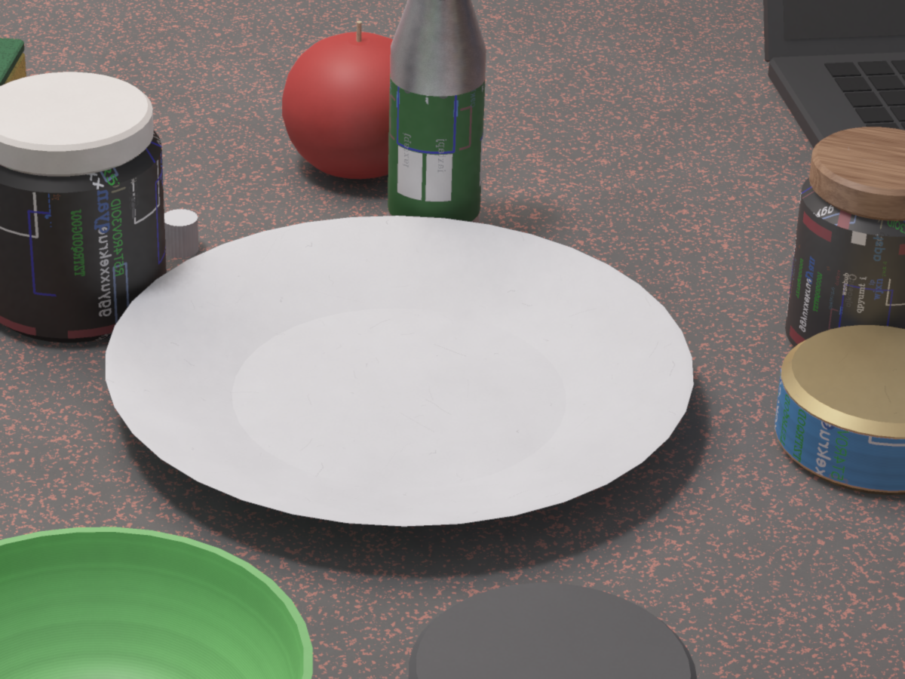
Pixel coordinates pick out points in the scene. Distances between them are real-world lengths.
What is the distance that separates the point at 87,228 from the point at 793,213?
363 mm

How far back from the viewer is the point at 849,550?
3.110 feet

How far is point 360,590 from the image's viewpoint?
36.09 inches

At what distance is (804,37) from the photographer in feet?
4.334

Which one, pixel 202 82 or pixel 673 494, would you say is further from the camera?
pixel 202 82

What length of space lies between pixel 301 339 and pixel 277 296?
0.102 ft

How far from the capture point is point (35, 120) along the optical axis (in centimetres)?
103.3

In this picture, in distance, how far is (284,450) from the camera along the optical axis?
38.97 inches

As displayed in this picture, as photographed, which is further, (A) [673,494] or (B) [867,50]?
(B) [867,50]

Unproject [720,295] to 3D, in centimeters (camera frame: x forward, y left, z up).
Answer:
(111.8, -12.5, 2.1)

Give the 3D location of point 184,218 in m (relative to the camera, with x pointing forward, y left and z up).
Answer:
(1.131, 0.126, 0.057)

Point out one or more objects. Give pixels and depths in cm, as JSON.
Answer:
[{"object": "plate", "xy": [399, 370], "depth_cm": 104.5}, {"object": "jar", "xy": [77, 204], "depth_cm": 102.4}]

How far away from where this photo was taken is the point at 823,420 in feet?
3.188

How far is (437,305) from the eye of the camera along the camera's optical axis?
109.2 cm

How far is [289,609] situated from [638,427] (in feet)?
0.709

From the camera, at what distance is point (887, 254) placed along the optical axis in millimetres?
1019

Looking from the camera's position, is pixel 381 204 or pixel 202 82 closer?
pixel 381 204

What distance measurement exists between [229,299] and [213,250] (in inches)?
1.18
